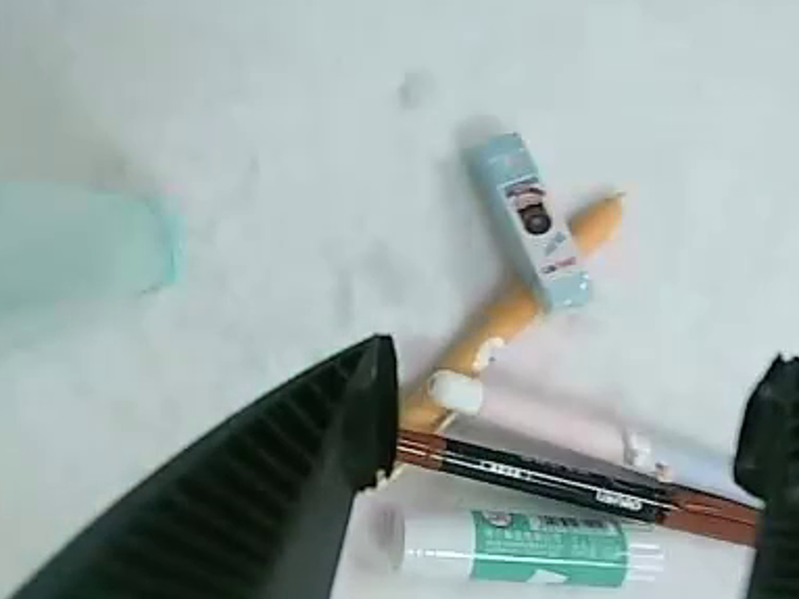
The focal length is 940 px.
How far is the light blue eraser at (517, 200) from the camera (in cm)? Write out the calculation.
Actual size ≈ 5.7 cm
Opposite edges: (487, 143), (573, 305)
Size in pixels = √((573 − 487)² + (305 − 143)²) = 183 px
Distance from the camera = focal length × actual size ÷ size in pixels = 940 × 5.7 ÷ 183 = 29.3 cm
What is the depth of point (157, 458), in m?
0.273
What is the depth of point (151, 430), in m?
0.274
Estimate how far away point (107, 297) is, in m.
0.278
